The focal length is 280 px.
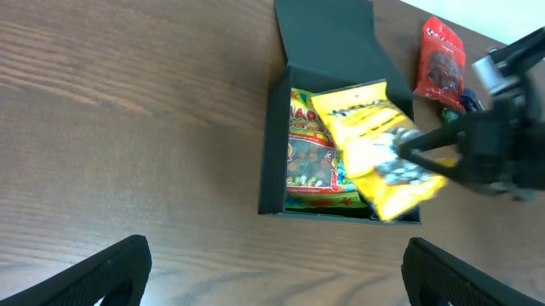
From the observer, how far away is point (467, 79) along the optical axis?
1.912 feet

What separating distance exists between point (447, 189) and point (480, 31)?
42.8 centimetres

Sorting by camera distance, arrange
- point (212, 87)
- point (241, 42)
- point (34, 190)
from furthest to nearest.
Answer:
point (241, 42), point (212, 87), point (34, 190)

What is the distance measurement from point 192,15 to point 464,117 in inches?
14.49

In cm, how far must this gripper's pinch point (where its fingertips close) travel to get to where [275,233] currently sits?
28.2

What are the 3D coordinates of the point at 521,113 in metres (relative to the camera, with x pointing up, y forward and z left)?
(0.031, 0.217, -0.195)

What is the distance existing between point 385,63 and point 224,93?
0.26 metres

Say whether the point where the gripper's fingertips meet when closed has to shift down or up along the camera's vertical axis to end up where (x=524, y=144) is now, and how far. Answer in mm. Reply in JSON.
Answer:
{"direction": "up", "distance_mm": 40}

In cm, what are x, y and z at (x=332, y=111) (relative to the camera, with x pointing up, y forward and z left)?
(5.1, 34.0, -7.1)

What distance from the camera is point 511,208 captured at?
0.54m

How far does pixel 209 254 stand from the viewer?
0.34 m

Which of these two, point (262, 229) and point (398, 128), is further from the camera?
point (262, 229)

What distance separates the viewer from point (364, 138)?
30.8 cm

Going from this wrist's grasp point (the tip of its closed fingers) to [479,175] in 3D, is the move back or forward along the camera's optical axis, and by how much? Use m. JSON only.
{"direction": "forward", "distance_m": 0.111}

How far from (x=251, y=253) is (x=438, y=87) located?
45.0cm

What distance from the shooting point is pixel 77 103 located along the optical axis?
32.3 centimetres

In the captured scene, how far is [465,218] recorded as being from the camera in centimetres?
49.1

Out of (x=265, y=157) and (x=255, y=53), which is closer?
(x=265, y=157)

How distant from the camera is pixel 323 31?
43.8cm

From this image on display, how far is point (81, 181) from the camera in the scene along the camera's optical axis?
30.7 cm

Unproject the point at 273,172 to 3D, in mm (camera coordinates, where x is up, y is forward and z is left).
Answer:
(-24, 336, 1)

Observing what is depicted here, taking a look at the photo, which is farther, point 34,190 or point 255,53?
point 255,53

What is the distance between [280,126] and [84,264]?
0.945 feet

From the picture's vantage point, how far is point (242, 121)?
38.8 cm

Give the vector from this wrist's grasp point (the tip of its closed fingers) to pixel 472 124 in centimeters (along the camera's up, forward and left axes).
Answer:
(5.7, 13.2, -16.4)

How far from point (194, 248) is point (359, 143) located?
0.753ft

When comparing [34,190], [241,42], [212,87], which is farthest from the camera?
[241,42]
